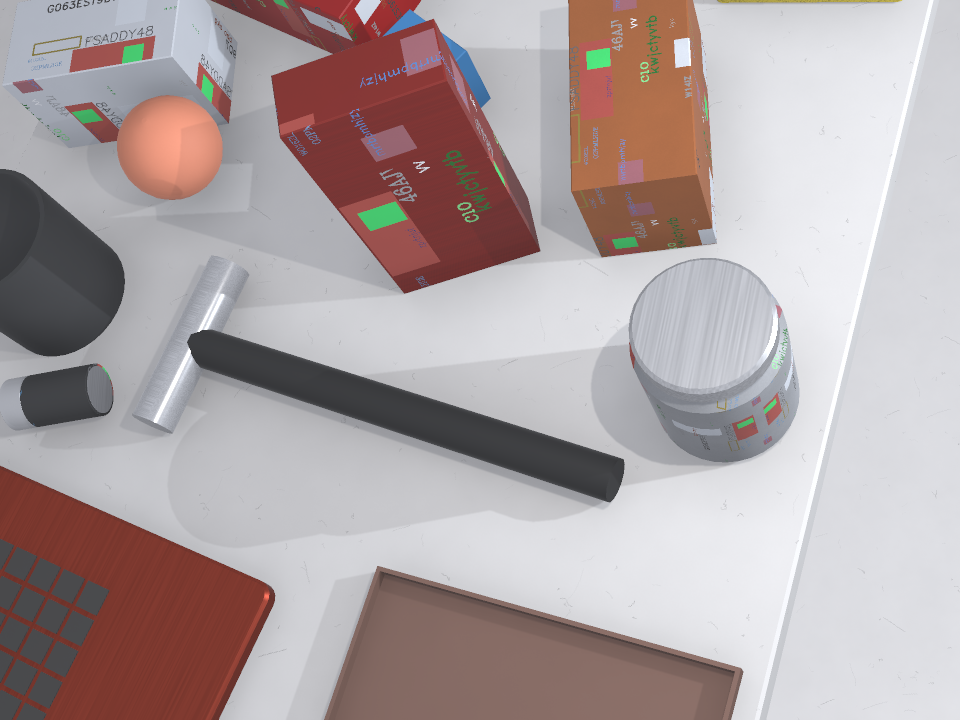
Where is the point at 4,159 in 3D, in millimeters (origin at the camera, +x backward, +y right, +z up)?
(-2125, -750, 316)

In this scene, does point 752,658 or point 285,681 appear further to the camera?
point 285,681

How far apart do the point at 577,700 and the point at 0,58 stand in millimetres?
1861

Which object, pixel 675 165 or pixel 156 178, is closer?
pixel 675 165

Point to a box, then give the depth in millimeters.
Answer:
[640, 125], 719 millimeters

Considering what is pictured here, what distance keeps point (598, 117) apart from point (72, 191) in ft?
1.30

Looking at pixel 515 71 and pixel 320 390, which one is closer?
pixel 320 390

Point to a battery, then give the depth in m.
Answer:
(56, 397), 0.824 m

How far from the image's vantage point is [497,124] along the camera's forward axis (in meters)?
0.84

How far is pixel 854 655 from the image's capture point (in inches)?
58.30

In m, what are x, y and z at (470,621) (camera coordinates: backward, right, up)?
(-0.725, -0.005, -0.141)

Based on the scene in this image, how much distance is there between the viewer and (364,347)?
31.95 inches

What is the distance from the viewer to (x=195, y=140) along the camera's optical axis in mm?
845

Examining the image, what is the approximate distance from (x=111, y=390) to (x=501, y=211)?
0.28 meters

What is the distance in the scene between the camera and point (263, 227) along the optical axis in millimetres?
867

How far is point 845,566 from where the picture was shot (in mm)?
1519

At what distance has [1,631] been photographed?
0.79m

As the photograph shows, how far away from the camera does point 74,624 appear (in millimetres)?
782

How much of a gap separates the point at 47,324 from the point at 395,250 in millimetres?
234
